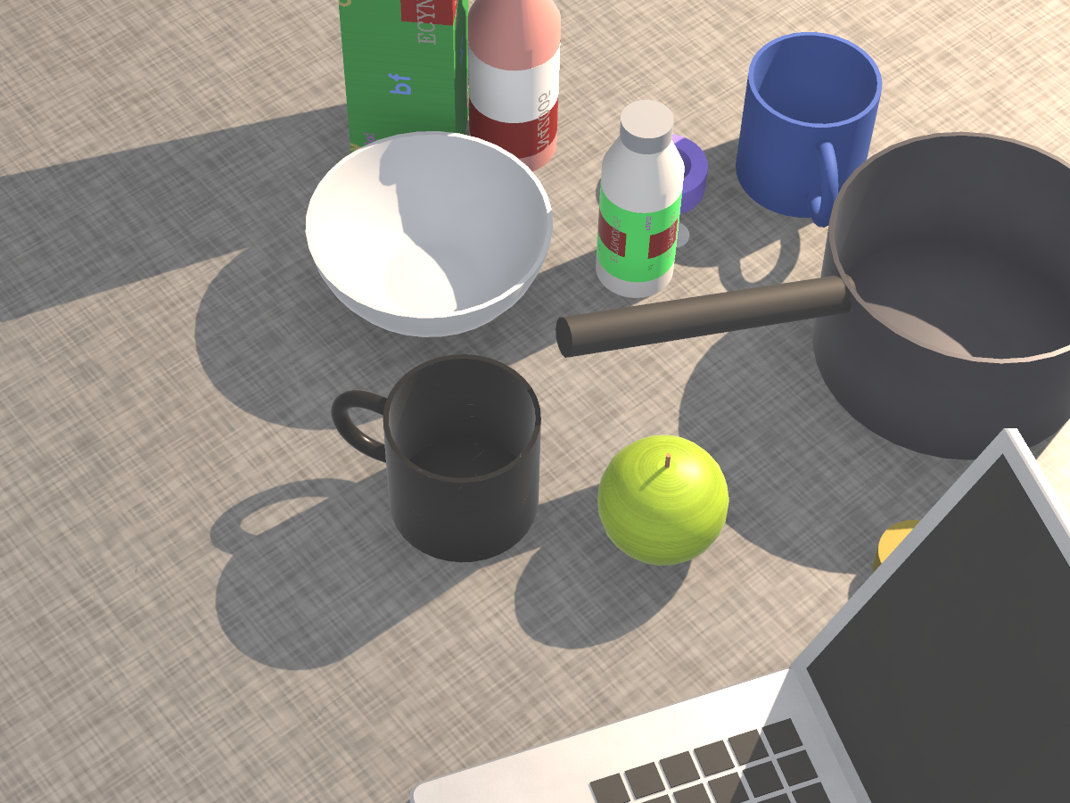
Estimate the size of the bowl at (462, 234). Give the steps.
Physical size ~ 14.4 cm
Opposite edges: (306, 234), (551, 234)
Size in the image = 551 - 306 = 245 px
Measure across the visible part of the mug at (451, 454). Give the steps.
Physical size ~ 11.3 cm
Opposite edges: (418, 365), (489, 558)
Size in the image = sqrt((489 - 418)**2 + (558 - 365)**2) = 206 px
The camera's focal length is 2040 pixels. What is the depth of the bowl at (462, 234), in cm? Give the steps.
Depth = focal length * physical size / size in the image = 2040 * 14.4 / 245 = 119.9 cm
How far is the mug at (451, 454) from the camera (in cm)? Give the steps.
Depth = focal length * physical size / size in the image = 2040 * 11.3 / 206 = 111.9 cm
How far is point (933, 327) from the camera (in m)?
1.22
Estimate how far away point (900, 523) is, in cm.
112.0
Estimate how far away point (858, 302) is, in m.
1.12
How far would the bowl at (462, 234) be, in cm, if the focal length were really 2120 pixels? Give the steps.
Depth = focal length * physical size / size in the image = 2120 * 14.4 / 245 = 124.6 cm
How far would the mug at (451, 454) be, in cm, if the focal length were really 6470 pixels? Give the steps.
Depth = focal length * physical size / size in the image = 6470 * 11.3 / 206 = 354.9 cm
